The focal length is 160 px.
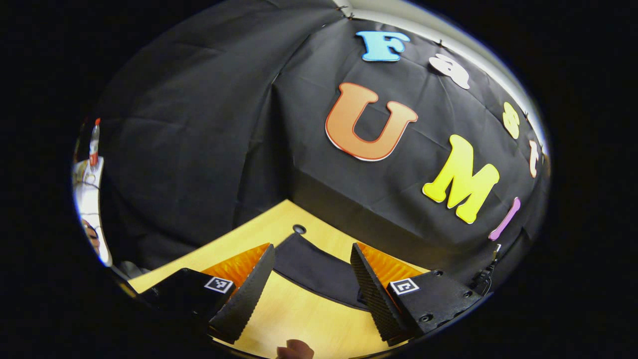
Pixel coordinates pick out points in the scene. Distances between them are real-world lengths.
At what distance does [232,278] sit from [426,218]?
0.628 m

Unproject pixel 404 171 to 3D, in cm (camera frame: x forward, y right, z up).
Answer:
(48.9, 29.8, 4.4)

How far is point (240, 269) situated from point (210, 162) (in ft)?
1.918

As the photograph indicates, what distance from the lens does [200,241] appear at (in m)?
0.599

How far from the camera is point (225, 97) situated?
429 mm

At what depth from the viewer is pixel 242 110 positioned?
1.682ft

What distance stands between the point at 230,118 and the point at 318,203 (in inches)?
20.22

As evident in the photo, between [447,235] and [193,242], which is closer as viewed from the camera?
[447,235]

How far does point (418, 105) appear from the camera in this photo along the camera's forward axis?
44.2 cm

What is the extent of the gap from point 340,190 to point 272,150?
1.073 ft

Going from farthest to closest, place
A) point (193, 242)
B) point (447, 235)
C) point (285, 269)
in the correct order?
point (193, 242)
point (447, 235)
point (285, 269)

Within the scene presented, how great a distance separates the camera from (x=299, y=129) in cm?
56.3

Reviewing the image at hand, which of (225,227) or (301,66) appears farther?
(225,227)

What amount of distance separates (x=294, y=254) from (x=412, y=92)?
29.73 inches

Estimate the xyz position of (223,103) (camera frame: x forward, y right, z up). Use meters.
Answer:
(0.438, -0.344, 0.327)

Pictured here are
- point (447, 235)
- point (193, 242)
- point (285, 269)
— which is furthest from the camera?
point (193, 242)

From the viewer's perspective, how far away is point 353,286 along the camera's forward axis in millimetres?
352

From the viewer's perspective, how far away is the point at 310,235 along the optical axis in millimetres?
532

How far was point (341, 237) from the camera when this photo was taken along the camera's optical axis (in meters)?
0.594

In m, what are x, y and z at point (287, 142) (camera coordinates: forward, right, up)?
(0.591, -0.115, 0.174)

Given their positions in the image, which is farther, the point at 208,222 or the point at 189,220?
the point at 208,222

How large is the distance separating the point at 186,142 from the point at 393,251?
94.9cm

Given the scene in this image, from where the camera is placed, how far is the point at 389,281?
0.072 meters
